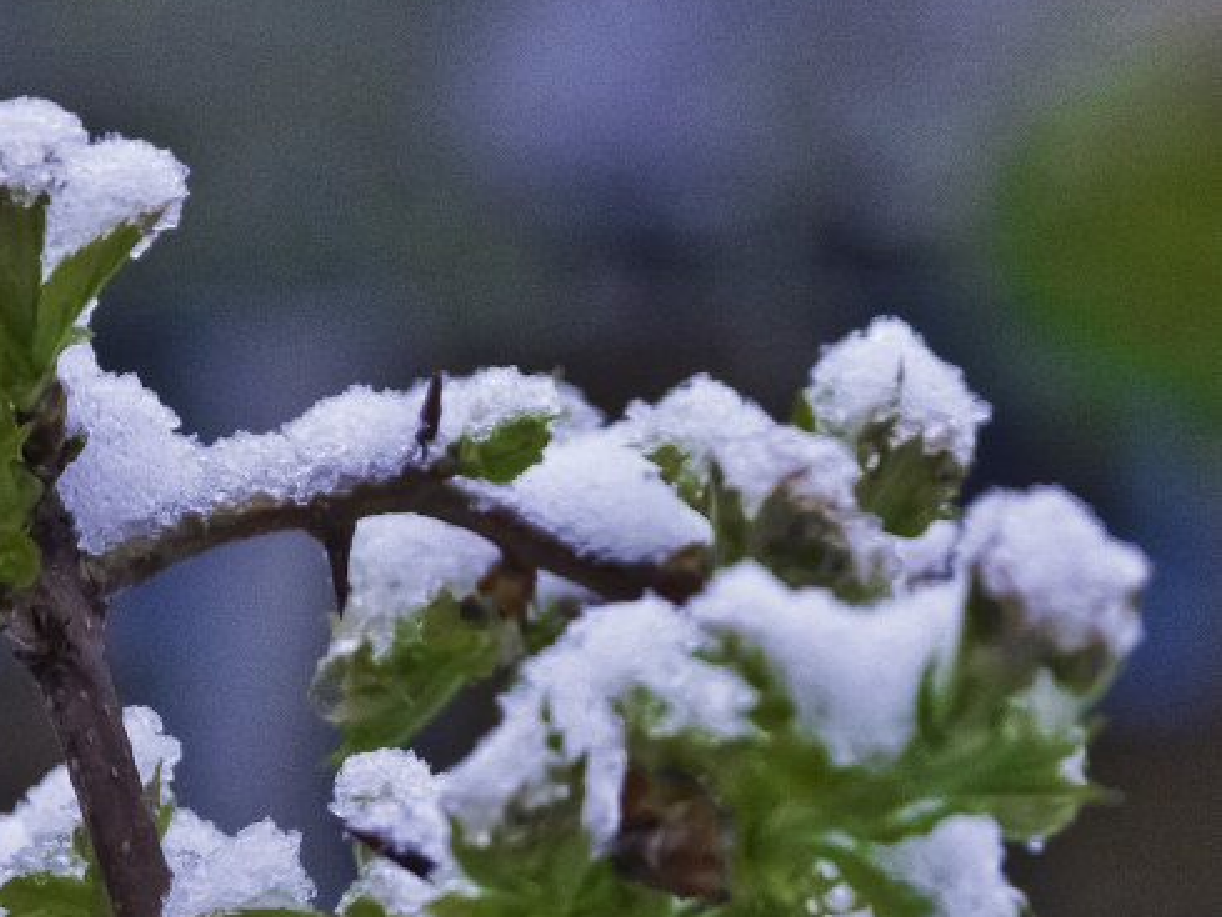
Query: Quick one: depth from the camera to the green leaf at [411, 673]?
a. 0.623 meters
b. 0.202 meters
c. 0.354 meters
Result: b.
